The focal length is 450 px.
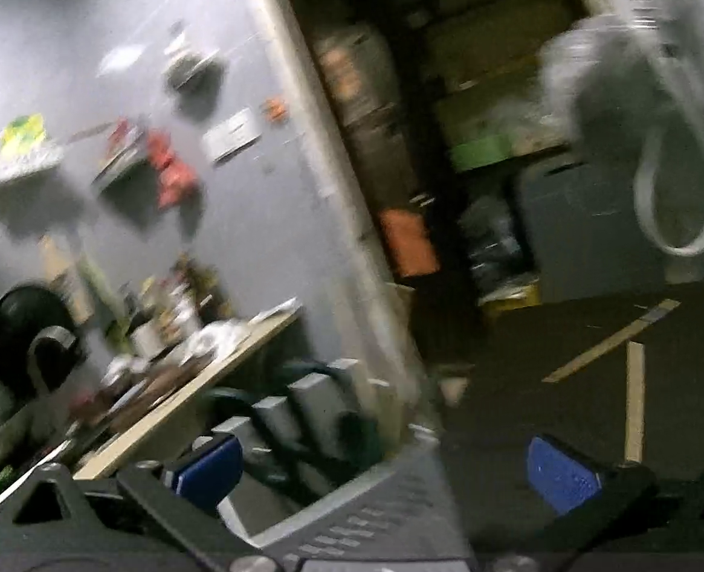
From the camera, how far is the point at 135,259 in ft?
4.72

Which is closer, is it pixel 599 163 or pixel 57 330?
pixel 599 163

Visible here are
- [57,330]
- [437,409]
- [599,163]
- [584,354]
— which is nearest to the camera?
[584,354]

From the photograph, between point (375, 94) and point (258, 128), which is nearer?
point (258, 128)

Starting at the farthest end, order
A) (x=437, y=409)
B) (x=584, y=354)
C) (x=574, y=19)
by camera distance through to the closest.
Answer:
(x=574, y=19), (x=437, y=409), (x=584, y=354)

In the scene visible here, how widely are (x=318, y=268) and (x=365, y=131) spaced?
89.8cm

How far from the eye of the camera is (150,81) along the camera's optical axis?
1.22 m

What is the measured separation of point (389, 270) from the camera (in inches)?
47.50

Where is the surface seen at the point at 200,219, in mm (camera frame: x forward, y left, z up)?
(1323, 465, 210)

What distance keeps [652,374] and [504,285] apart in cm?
151.9

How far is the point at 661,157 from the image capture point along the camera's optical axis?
2.194ft

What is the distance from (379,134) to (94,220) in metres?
1.16

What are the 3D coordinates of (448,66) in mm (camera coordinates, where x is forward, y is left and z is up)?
(2011, -456, 1102)

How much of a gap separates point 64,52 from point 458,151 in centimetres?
178.9

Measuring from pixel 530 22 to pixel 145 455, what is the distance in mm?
2276

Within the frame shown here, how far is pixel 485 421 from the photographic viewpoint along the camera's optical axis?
46.8 cm

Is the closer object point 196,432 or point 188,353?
point 196,432

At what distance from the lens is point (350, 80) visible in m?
1.78

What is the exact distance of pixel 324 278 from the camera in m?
1.20

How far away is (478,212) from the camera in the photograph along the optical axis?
198.0 centimetres

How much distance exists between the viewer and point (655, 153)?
630 millimetres

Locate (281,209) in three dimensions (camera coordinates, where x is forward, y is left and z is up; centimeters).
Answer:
(118.0, 18.7, 20.4)

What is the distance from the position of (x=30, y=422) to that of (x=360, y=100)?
5.421 ft
